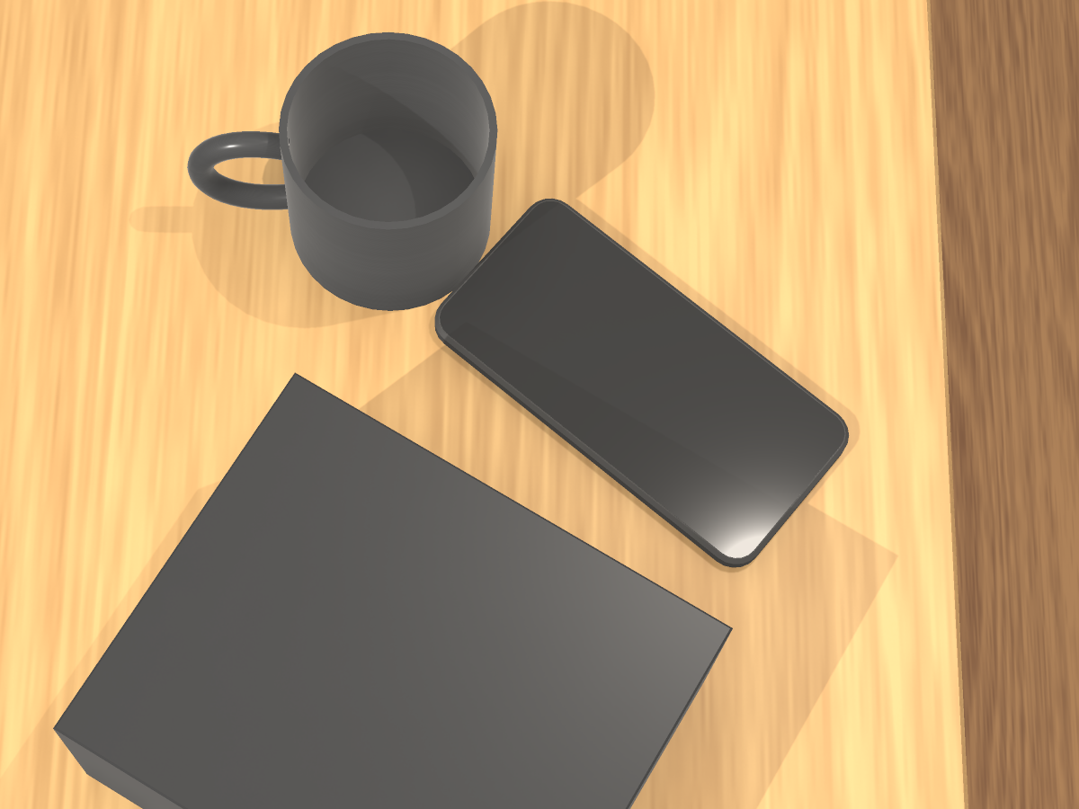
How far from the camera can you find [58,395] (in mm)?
897

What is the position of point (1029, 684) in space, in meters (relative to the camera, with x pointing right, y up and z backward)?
(0.388, -0.222, -1.827)

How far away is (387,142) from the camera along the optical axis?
0.94 meters

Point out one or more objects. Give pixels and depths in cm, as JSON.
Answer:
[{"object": "phone", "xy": [642, 381], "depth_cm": 90.3}, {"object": "box", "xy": [384, 643], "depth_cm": 78.3}]

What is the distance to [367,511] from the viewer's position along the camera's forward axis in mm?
798

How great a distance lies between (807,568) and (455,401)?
0.15m

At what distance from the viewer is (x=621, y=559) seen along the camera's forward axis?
0.89 metres

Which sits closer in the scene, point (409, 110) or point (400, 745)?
point (400, 745)

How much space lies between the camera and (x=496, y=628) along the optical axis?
0.79 meters

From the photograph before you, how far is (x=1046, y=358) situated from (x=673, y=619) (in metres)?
1.20

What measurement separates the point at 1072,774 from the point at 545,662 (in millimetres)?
1120

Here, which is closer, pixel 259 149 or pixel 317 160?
pixel 259 149

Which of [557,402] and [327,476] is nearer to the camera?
[327,476]

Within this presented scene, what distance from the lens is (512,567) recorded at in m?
0.79

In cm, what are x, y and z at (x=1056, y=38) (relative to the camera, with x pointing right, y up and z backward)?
(45.3, 32.1, -202.1)

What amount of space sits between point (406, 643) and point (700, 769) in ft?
0.47

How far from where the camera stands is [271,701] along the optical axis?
77.4cm

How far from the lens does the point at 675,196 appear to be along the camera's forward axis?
939 mm
